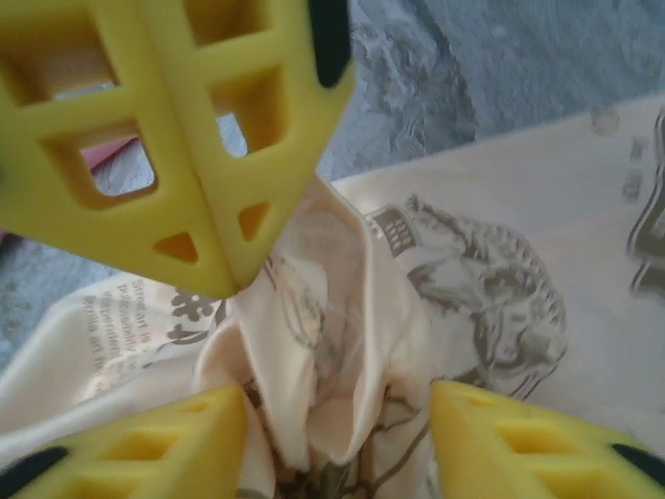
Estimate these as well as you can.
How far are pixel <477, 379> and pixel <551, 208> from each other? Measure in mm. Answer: ~100 mm
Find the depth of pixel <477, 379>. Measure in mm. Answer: ~166 mm
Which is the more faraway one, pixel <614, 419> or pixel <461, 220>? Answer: pixel <461, 220>
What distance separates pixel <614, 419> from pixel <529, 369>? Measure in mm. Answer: ~34 mm
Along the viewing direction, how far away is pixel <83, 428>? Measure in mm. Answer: ~128 mm
